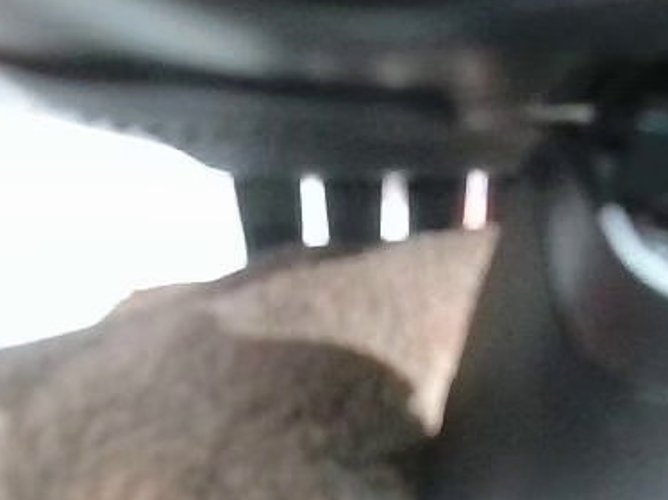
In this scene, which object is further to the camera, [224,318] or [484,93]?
[224,318]

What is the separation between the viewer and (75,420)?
0.080m

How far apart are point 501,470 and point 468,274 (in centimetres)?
3.6

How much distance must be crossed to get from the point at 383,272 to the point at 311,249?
0.046ft

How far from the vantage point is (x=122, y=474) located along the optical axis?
0.077 m

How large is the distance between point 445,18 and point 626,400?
3.9cm

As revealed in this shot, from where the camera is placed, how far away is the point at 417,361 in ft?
0.265

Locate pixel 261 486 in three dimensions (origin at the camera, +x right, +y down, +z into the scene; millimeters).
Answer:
(-11, 35, 77)

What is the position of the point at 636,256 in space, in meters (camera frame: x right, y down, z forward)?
(0.025, 0.000, 0.042)

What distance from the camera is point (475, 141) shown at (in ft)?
0.219

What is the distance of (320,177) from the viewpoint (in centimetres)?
7.9

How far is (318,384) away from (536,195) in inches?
1.71

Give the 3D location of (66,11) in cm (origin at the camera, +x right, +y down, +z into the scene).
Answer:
(-2.4, -2.1, 5.7)

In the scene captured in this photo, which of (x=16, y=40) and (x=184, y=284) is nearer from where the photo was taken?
(x=16, y=40)

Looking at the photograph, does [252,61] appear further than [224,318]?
No

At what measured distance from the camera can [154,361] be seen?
8.3 cm

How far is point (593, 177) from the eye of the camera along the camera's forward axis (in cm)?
4.8

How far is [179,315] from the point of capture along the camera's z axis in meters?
0.085

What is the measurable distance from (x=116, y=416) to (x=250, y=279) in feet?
0.093

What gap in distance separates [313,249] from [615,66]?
5.7 cm

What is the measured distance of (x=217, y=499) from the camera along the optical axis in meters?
0.077
